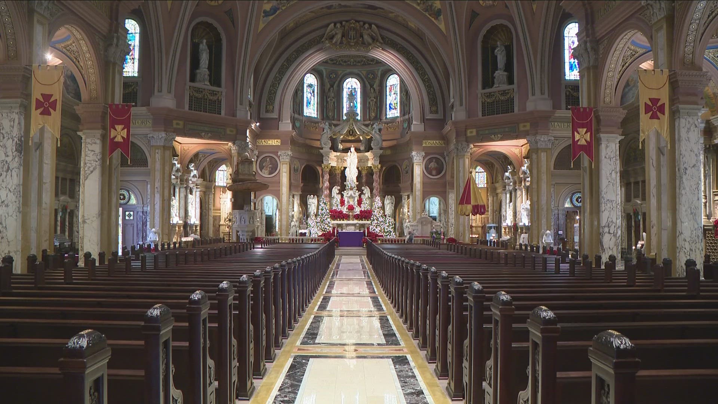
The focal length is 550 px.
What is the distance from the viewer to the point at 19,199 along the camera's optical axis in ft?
37.0

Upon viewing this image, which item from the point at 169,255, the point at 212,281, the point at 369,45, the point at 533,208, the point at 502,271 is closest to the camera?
the point at 212,281

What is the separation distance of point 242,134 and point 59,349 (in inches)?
909

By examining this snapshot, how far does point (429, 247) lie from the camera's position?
70.2ft

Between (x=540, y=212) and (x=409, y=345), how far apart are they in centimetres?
1719

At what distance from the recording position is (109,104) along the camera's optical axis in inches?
554

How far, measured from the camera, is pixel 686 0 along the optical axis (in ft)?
35.7

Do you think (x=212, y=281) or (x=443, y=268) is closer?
(x=212, y=281)

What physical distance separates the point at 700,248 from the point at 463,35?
16.5 m

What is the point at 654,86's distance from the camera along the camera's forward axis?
35.8 feet

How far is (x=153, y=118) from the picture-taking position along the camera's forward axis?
22672 mm

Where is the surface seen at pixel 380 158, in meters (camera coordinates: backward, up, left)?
(-35.34, 2.80, -1.41)

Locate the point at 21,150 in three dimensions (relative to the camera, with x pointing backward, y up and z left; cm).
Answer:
(-1137, 105, 697)

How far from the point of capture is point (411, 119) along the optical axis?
3319 cm

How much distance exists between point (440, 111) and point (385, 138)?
5.89 meters

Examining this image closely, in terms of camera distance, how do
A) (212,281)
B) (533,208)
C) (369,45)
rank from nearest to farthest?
(212,281), (533,208), (369,45)

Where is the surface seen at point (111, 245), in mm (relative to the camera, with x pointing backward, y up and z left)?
(-14820, -1174, 6674)

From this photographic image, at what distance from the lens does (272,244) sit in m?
25.9

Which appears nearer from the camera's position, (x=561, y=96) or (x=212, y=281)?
(x=212, y=281)

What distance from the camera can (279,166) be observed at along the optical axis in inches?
1204

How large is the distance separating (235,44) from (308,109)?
424 inches

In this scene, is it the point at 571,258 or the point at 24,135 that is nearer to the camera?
the point at 571,258

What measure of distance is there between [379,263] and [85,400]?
13.2 m
